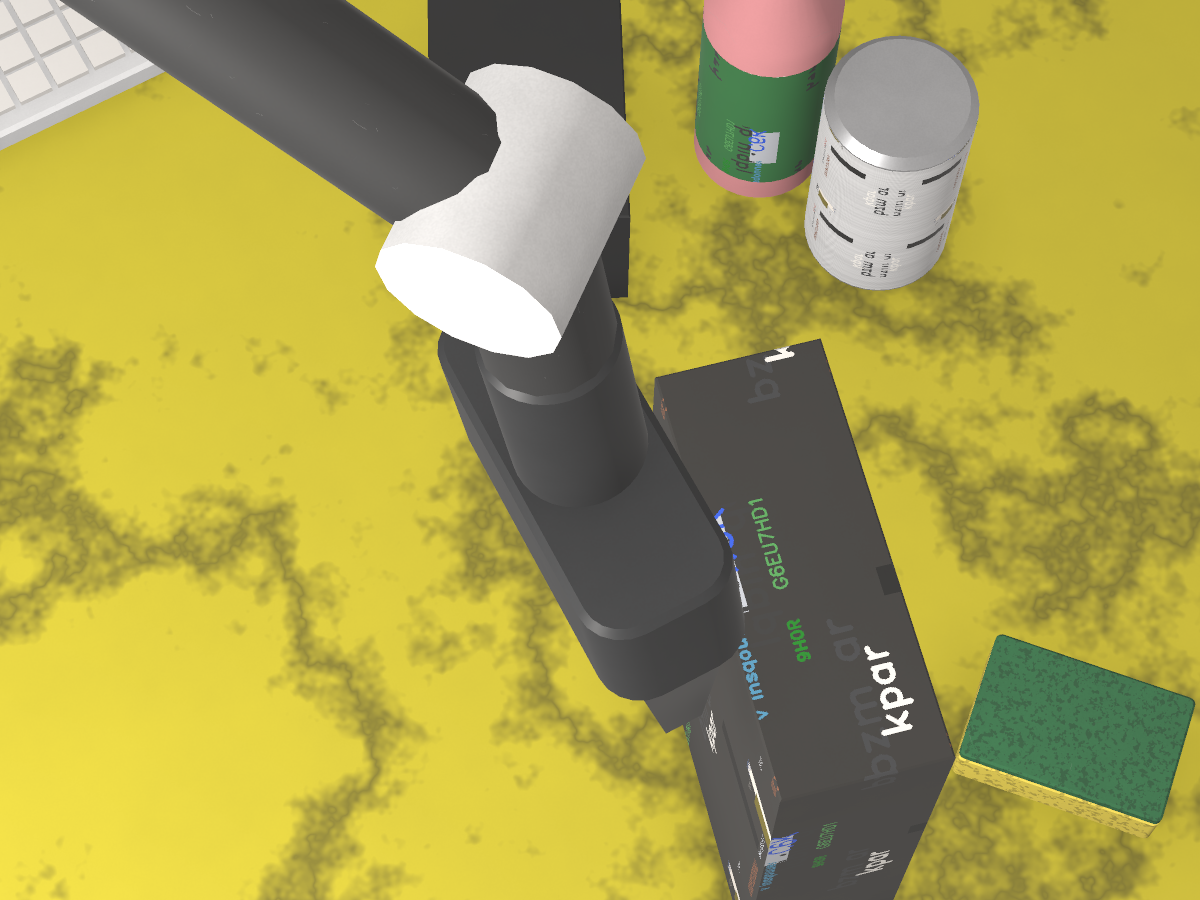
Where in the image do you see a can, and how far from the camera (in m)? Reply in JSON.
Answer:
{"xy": [889, 161], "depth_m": 1.148}

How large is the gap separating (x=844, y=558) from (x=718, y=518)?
0.154ft

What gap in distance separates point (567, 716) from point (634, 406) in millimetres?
379

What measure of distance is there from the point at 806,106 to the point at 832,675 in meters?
0.345

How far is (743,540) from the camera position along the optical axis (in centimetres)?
97.2

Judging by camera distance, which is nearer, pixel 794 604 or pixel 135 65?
pixel 794 604

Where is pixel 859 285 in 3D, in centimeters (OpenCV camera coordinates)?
(11.9, -7.5, 125.2)

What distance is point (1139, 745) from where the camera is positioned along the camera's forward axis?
3.751ft

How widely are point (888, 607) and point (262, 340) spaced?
39.7 centimetres

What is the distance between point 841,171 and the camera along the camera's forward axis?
1172 mm

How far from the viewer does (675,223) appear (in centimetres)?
127.1

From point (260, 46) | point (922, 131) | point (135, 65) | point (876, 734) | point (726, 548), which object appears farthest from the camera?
point (135, 65)

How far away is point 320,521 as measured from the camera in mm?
1213

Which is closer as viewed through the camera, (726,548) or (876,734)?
(726,548)

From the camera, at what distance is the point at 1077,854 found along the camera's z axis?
115.6cm

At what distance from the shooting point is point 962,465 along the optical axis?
122.5cm

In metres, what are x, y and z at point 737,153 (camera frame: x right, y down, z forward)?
(0.063, -0.135, 1.243)

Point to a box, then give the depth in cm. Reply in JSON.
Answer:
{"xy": [819, 647], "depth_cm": 95.6}

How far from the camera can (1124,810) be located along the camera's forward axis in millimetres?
1133
